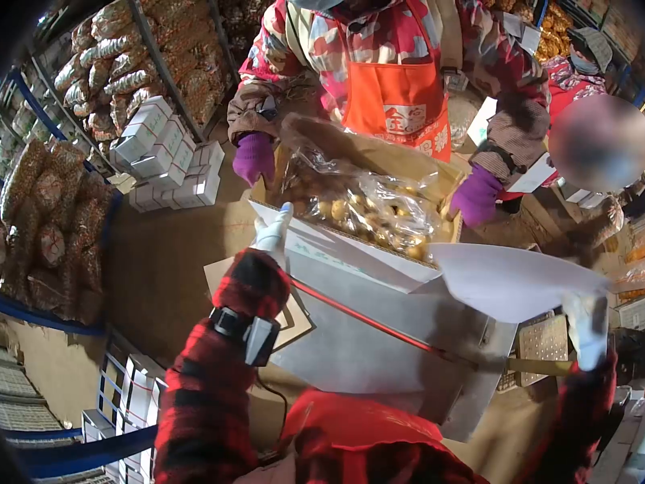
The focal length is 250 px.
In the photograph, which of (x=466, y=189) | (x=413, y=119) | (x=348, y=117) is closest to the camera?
(x=466, y=189)

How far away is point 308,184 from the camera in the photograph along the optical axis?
590mm

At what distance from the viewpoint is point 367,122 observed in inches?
19.45

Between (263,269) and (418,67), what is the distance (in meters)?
0.419

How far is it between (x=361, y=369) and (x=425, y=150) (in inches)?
23.48

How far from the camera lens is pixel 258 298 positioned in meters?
0.318

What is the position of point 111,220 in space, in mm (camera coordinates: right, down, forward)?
(-1971, -234, 1673)

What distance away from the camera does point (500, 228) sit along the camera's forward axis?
155.7 centimetres

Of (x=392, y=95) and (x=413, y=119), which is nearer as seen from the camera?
(x=392, y=95)

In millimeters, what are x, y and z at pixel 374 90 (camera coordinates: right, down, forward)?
(95, -291, 404)

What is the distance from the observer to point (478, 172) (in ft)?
1.221

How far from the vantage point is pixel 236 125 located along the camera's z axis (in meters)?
0.449

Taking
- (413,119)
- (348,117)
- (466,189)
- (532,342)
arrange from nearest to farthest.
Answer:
(466,189) → (413,119) → (348,117) → (532,342)

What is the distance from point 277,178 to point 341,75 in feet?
0.901

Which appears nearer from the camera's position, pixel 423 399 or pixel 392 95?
pixel 392 95

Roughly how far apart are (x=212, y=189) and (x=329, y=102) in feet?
4.503

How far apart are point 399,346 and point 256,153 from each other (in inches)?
23.49

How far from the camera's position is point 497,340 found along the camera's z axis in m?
0.581

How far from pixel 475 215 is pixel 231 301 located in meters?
0.448

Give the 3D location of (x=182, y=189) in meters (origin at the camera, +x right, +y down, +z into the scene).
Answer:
(-1.023, -0.391, 1.580)

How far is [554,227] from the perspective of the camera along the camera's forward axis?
172.8 cm

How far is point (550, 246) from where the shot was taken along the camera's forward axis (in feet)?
5.331

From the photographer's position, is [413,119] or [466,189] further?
[413,119]
